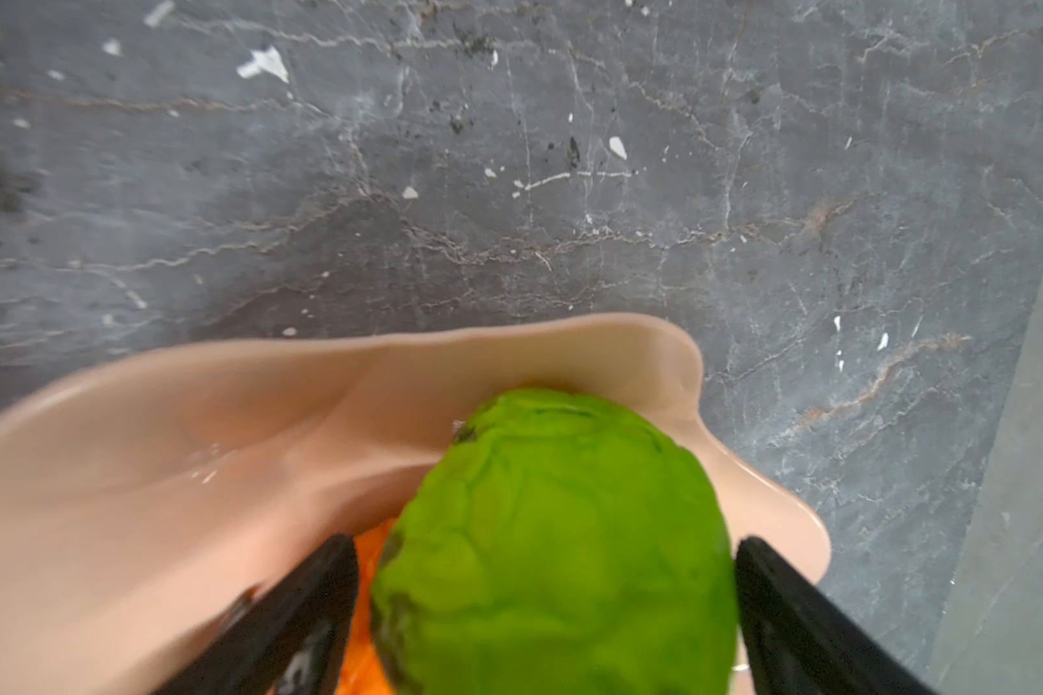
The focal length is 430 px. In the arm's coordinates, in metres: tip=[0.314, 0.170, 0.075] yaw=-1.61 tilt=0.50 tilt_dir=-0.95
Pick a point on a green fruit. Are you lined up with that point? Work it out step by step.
Green fruit: pixel (517, 535)
Where the gripper would land: (468, 427)
Gap right in the image: about -0.013 m, ignoring height (the point only appears right of the landing spot because of the viewpoint)
Gap up in the image: about 0.021 m, ignoring height (the point only appears below the landing spot because of the viewpoint)
Image right, in the arm's axes = (cos(yaw), sin(yaw)) = (cos(-1.61), sin(-1.61)) = (-0.039, -0.999)
Image up, in the arm's axes = (-sin(yaw), cos(yaw)) = (0.999, -0.039)
Move = gap right * image right + gap up * image up = -0.013 * (-0.039, -0.999) + 0.021 * (0.999, -0.039) = (0.021, 0.012) m
Goal = tip + move = (0.314, 0.170) + (0.021, 0.012) = (0.335, 0.182) m
Length of the move = sqrt(0.021^2 + 0.012^2) = 0.024 m
Lined up (within 0.02 m)? 0.024 >= 0.02, so no
